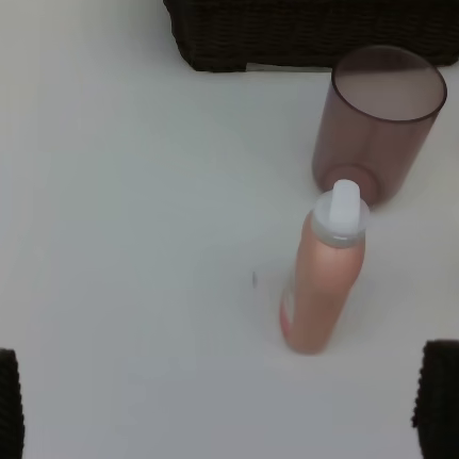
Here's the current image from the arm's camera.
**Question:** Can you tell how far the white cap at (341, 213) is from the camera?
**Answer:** 32.0 cm

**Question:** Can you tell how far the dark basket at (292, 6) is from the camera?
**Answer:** 47.2 cm

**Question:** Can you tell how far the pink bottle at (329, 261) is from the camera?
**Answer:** 32.9 cm

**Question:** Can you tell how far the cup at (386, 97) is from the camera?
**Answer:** 40.7 cm

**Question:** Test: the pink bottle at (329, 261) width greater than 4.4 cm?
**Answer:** no

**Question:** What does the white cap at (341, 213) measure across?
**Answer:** 2.4 cm

